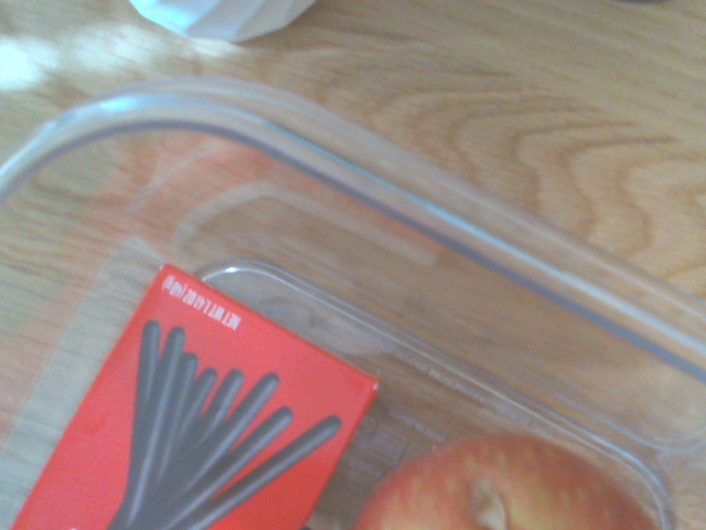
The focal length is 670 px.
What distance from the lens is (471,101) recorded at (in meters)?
0.191

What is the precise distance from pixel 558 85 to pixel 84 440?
0.155m

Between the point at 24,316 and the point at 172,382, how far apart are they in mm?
55

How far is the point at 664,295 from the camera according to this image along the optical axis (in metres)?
0.184

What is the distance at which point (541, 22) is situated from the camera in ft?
0.632

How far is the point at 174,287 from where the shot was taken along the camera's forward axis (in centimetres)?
16.1

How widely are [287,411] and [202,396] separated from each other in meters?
0.020

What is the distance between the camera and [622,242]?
186mm

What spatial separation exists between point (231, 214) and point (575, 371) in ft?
0.339

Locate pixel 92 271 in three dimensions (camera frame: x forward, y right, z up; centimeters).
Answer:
(18.4, -7.2, -0.3)

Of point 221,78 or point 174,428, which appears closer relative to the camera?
point 174,428

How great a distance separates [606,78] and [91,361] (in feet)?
0.534

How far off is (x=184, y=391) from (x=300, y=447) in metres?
0.030

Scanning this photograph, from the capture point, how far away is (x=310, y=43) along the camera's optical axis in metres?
0.192

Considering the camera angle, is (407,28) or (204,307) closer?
(204,307)

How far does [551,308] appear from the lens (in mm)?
184

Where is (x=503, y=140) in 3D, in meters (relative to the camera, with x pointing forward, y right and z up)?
(0.189, 0.042, 0.033)

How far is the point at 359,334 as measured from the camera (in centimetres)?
18.3

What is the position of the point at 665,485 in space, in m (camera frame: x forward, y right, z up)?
(0.179, 0.082, -0.060)

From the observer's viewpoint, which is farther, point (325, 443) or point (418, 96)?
point (418, 96)

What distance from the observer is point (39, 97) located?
0.624 feet
